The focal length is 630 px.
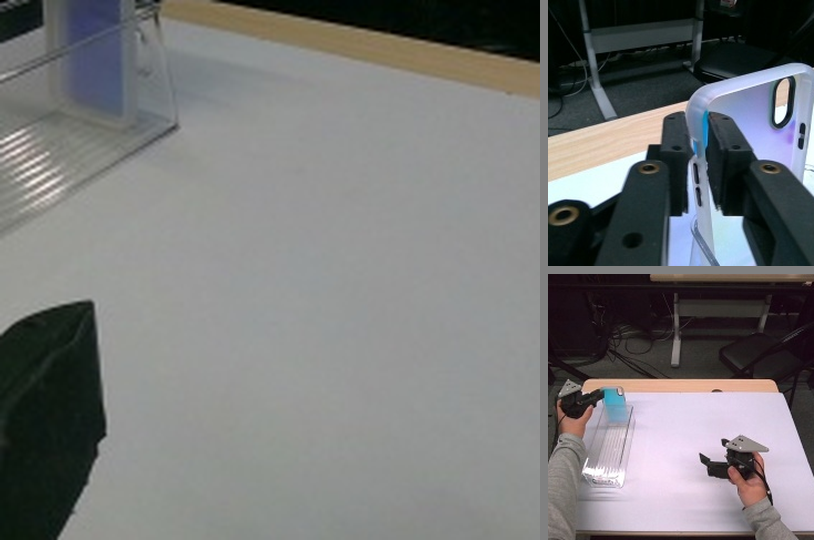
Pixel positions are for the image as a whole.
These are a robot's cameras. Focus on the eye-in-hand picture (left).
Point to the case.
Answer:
[87,29]

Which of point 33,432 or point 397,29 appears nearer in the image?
point 33,432

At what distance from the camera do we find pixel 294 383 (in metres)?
0.232

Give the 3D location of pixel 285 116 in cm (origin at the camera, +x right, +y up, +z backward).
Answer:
(1.0, 9.5, -39.2)

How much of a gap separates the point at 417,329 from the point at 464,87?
8.55 inches

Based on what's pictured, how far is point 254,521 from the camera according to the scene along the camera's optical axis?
193 millimetres

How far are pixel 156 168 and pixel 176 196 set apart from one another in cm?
3.4

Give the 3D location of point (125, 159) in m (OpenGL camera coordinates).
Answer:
(-0.085, 0.065, -0.372)

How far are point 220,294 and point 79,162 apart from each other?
0.152 metres

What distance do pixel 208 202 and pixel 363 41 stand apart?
0.259 meters

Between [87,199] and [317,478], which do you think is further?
[87,199]

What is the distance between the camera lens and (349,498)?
0.641 feet

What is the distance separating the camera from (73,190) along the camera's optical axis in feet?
1.145

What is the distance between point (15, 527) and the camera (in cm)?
6.9

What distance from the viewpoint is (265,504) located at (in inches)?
7.75

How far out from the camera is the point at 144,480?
0.207 metres

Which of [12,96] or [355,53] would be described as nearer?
[12,96]

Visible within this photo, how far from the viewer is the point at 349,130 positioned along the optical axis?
1.220 ft
